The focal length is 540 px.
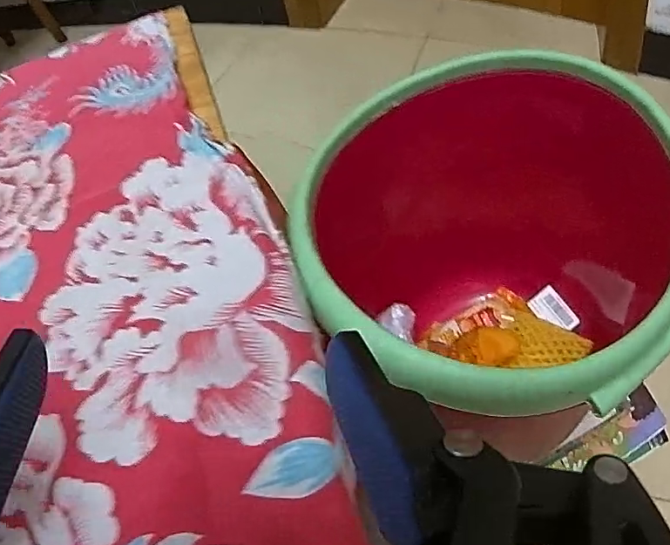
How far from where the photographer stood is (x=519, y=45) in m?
1.258

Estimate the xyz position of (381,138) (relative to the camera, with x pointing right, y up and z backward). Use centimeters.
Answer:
(3.5, 9.3, -37.4)

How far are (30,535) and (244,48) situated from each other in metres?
1.455

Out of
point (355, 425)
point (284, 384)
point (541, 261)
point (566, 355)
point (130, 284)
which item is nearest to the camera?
point (355, 425)

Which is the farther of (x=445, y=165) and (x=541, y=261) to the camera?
(x=541, y=261)

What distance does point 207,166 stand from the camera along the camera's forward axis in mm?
298

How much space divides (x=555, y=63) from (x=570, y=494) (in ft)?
1.080

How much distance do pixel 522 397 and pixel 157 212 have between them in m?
0.213

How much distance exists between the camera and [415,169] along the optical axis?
407 millimetres

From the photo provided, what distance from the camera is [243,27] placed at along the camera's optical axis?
149.9cm

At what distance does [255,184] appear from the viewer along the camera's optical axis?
293mm

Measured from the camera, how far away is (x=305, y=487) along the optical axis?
191 millimetres

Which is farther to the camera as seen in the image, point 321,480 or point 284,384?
point 284,384

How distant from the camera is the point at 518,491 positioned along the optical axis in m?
0.076

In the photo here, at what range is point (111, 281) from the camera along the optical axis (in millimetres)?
258

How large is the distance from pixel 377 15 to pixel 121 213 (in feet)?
4.447

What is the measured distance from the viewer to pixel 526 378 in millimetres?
226

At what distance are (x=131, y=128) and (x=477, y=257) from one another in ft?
1.067

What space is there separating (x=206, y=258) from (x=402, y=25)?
1.321 meters

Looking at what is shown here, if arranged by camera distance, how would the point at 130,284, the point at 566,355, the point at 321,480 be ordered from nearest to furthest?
the point at 321,480, the point at 130,284, the point at 566,355

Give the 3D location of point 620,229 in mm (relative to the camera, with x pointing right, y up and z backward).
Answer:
(219, 23, -363)

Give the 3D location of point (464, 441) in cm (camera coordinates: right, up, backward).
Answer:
(2.3, -2.9, -8.7)

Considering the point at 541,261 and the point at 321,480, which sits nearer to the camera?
the point at 321,480
